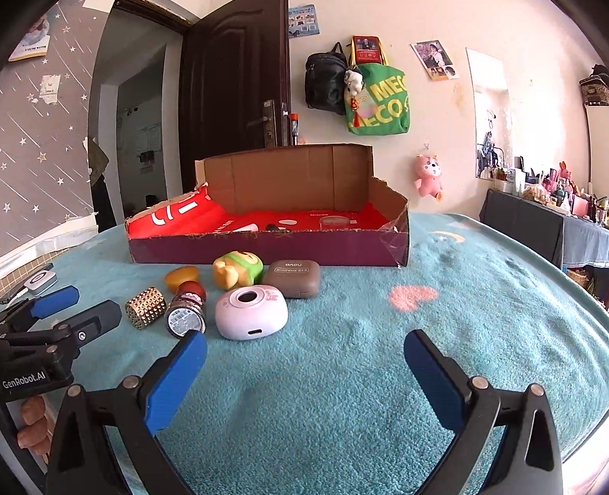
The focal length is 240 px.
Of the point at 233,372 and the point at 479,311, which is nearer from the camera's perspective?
the point at 233,372

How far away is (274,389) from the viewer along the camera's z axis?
0.357 ft

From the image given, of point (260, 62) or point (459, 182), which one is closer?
point (260, 62)

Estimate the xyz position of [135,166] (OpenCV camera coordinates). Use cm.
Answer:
(-335.5, -167.6, 372.7)

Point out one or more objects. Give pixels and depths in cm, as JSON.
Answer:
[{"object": "teal cloth", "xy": [382, 382], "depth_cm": 10.8}]

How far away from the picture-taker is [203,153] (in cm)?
120.9

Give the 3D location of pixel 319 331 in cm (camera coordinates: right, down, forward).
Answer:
(1.0, 5.6, 15.4)

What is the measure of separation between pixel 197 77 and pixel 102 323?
150.6 cm

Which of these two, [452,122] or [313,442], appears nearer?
[313,442]

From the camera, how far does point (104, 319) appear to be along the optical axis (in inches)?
4.15

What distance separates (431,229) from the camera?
37.9 cm

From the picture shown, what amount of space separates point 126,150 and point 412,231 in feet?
17.907

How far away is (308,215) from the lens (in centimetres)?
46.9

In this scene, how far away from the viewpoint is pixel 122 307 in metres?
0.177

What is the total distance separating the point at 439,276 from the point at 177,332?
24.0 centimetres

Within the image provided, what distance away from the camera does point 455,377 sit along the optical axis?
0.060 metres

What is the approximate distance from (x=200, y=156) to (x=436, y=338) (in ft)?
4.658

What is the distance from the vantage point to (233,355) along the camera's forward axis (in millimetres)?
134
